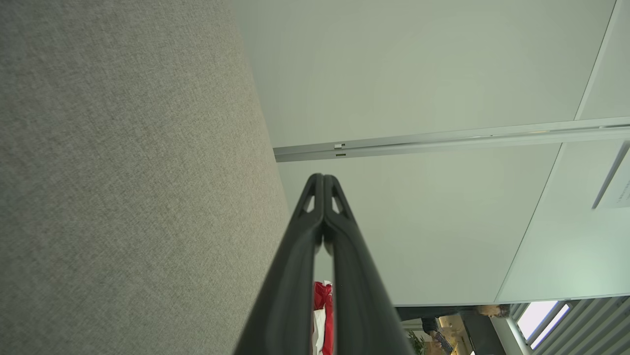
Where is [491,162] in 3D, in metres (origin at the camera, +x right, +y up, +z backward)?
(0.556, 0.017, -0.739)

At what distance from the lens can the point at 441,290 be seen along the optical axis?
104.5 centimetres

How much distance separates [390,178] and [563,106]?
516mm

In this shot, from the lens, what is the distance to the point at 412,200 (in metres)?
0.826

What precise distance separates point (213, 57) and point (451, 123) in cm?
65.8

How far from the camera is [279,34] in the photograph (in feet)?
2.027

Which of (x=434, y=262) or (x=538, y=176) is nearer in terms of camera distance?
(x=538, y=176)

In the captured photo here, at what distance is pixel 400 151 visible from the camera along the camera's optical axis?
0.745m

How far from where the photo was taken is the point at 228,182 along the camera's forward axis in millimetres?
270

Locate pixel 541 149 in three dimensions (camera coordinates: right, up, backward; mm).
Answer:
(692, 57, -706)

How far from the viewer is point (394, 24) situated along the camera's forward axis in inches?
22.94

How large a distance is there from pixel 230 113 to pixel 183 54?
8.4cm

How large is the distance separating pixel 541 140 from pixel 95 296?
99.0 centimetres

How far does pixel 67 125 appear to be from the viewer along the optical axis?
4.79 inches

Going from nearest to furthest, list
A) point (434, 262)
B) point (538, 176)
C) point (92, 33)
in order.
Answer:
1. point (92, 33)
2. point (538, 176)
3. point (434, 262)

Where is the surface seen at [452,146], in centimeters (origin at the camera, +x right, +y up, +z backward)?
(41.3, 6.5, -71.2)

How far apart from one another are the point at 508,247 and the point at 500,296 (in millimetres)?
303

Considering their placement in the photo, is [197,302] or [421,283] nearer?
[197,302]

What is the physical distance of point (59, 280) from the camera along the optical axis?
11.5 centimetres

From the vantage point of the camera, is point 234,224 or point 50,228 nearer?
point 50,228

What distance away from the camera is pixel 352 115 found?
713 mm

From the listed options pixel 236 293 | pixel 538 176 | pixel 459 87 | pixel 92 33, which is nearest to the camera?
pixel 92 33

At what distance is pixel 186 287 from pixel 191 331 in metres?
0.040
